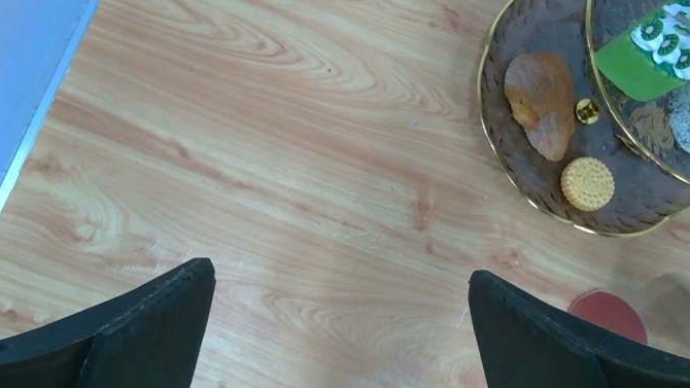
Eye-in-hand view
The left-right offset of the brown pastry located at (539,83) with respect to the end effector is 0.166 m to the right.
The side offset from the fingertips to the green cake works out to 0.180 m to the right.
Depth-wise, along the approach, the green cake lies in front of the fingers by 0.163 m.
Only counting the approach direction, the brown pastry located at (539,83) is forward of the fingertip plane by 0.257 m.
